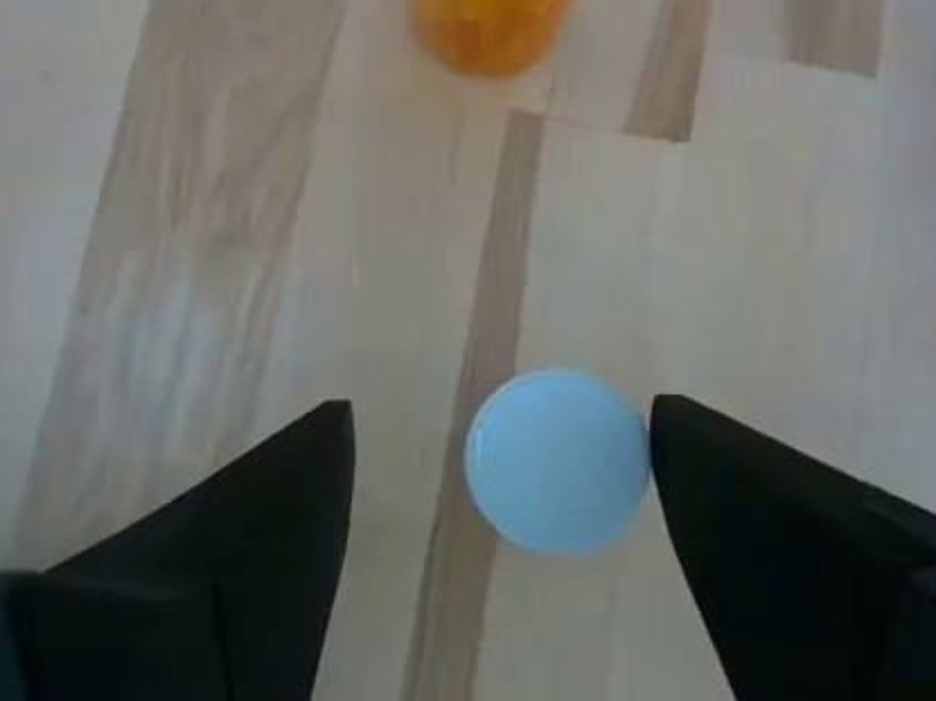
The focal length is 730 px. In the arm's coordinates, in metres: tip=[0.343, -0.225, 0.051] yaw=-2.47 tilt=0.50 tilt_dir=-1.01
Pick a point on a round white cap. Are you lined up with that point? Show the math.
Round white cap: pixel (555, 445)
Where the gripper would land: (497, 429)
Error right in the image ≈ 0.008 m
Error up in the image ≈ -0.003 m
Image right, in the arm's axes = (cos(yaw), sin(yaw)) = (cos(-2.47), sin(-2.47)) = (-0.783, -0.622)
Image up, in the arm's axes = (-sin(yaw), cos(yaw)) = (0.622, -0.783)
Move = error right * image right + error up * image up = 0.008 * (-0.783, -0.622) + (-0.003) * (0.622, -0.783) = (-0.008, -0.003) m
Goal = tip + move = (0.343, -0.225) + (-0.008, -0.003) = (0.335, -0.228) m
Distance to move = sqrt((-0.008)^2 + (-0.003)^2) = 0.009 m
Lined up (within 0.02 m)? 0.009 < 0.02, so yes
